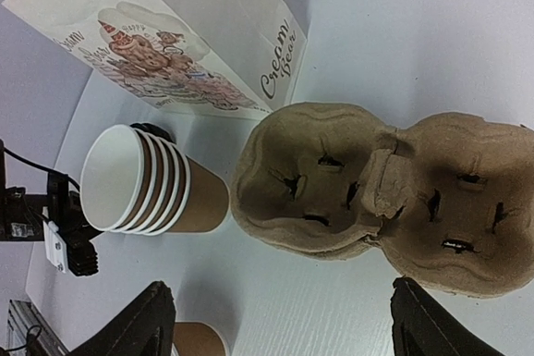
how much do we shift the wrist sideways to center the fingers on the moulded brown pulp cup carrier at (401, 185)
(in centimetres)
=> right: 7.0
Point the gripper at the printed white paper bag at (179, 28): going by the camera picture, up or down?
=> up
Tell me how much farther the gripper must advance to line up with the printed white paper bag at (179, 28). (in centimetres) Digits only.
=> 16.5
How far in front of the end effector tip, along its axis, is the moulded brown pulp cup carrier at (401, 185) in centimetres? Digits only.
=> 8.5
